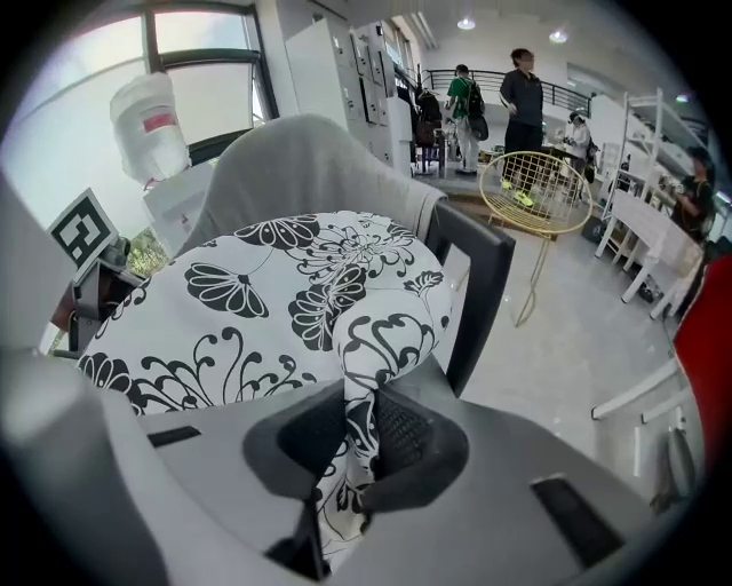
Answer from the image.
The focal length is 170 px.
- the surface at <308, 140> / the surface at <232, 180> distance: 17.0 cm
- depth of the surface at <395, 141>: 149.9 cm
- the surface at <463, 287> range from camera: 91.3 cm
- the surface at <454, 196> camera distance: 169.3 cm
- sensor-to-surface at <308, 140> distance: 23.4 cm
